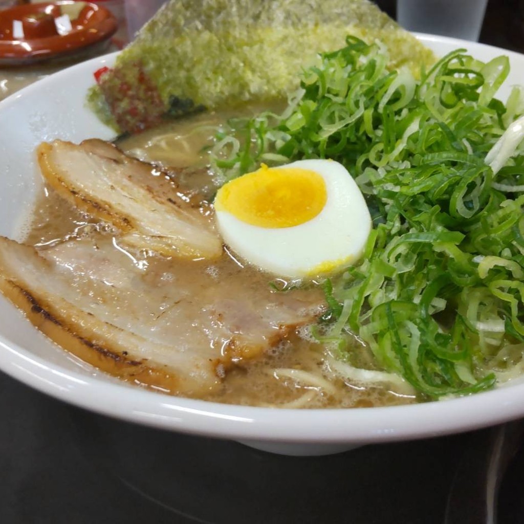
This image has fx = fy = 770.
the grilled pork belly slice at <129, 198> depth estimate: 250 mm
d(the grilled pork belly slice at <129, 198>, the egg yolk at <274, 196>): 47 mm
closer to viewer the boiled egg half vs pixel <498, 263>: pixel <498, 263>
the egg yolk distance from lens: 246 mm
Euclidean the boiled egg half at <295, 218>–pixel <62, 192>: 78 mm
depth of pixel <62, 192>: 254 mm
